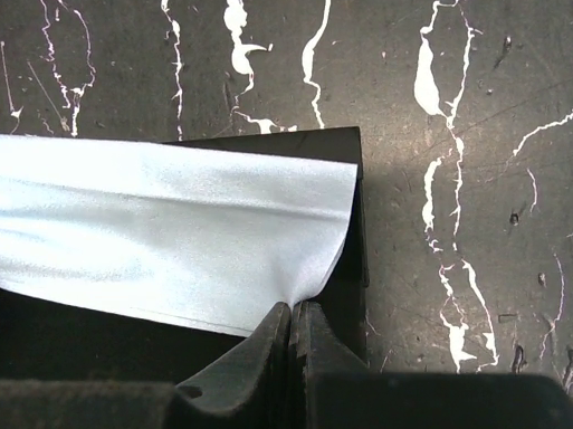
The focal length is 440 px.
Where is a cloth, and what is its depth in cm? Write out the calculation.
Location: (193, 238)
Opposite edges: (140, 318), (158, 144)
Span in pixels = sqrt((158 - 140)**2 + (318 - 144)**2) = 175 px
Real span ~ 6.3 cm
Depth = focal length * real span / span in pixels = 440 * 6.3 / 175 = 15.8 cm
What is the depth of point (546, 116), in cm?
15.9
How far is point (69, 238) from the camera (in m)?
0.15
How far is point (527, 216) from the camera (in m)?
0.17
